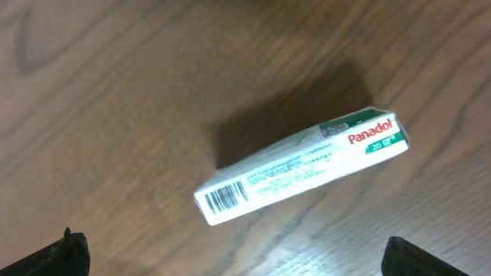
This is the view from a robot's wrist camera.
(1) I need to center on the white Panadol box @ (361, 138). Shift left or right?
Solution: Right, no doubt.
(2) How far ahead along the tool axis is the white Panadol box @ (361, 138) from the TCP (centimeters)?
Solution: 7.1 centimeters or so.
